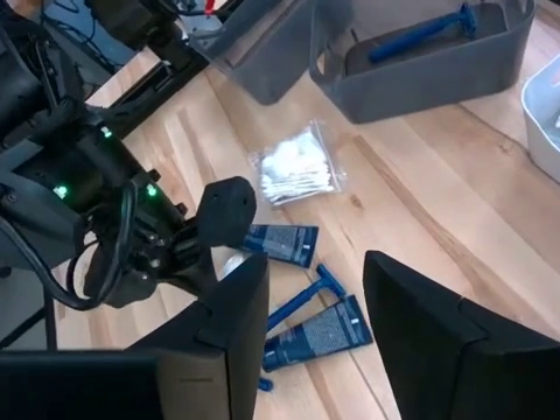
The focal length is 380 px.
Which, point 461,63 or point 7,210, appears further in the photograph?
point 461,63

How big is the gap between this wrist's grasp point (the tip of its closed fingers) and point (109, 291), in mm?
220

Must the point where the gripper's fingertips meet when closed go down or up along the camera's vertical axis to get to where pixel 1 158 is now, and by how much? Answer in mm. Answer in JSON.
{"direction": "up", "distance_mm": 49}

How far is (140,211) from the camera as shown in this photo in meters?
0.311

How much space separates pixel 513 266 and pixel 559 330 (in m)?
0.054

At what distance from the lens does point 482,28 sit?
0.395m

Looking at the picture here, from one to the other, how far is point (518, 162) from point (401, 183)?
10.2cm

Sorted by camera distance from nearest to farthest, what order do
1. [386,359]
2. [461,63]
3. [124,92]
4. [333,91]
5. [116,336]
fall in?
[386,359] < [461,63] < [333,91] < [116,336] < [124,92]

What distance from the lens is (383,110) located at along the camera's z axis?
396 millimetres

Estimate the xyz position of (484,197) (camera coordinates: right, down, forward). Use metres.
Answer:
(0.182, -0.011, 0.333)

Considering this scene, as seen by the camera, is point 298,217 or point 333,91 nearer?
point 333,91

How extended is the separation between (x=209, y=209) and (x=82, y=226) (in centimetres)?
10.6

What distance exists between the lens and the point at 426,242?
0.343 meters

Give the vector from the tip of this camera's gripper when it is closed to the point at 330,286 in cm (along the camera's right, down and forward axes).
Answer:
(3.7, 5.6, 25.7)

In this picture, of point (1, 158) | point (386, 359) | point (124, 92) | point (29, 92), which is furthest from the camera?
point (124, 92)

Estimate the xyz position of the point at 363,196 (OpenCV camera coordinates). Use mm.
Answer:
(87, -14, 392)

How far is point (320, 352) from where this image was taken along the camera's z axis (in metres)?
0.335

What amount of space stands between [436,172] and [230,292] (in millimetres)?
331

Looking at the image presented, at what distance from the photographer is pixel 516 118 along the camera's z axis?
1.134ft

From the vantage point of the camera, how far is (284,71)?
0.478m

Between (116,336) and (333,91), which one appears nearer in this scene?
(333,91)

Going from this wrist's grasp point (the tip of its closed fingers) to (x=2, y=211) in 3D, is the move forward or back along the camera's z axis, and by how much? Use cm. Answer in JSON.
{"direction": "forward", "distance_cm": 12.9}

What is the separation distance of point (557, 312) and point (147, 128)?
0.591 metres

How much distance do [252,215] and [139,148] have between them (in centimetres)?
36.6

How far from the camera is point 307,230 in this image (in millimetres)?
402

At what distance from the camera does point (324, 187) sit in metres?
0.406

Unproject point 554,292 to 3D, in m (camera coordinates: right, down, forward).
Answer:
(0.209, 0.063, 0.282)
